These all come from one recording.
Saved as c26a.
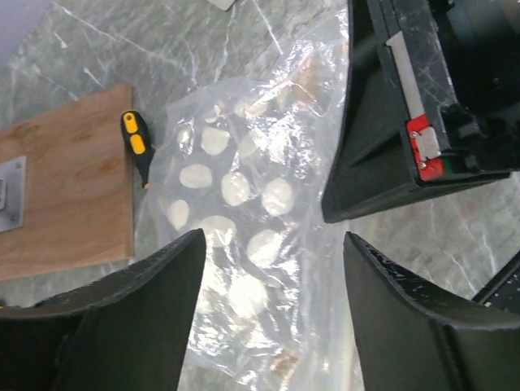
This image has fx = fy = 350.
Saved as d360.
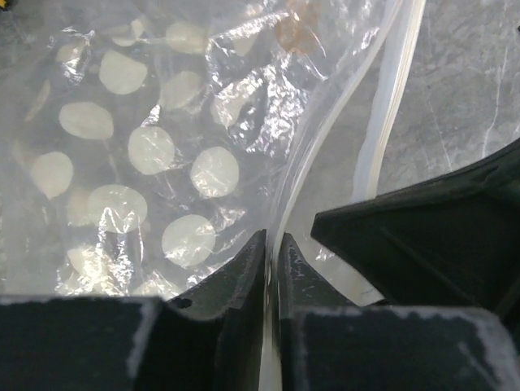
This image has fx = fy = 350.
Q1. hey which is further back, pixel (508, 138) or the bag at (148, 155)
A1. I think pixel (508, 138).

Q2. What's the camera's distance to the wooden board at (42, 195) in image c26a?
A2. I'd estimate 47.8 cm.

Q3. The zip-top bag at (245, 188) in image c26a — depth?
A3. About 34.7 cm.

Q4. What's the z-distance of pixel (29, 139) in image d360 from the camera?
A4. Estimated at 26.6 cm.

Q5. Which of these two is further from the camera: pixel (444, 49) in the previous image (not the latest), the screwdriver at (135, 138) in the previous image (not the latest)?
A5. Probably the screwdriver at (135, 138) in the previous image (not the latest).

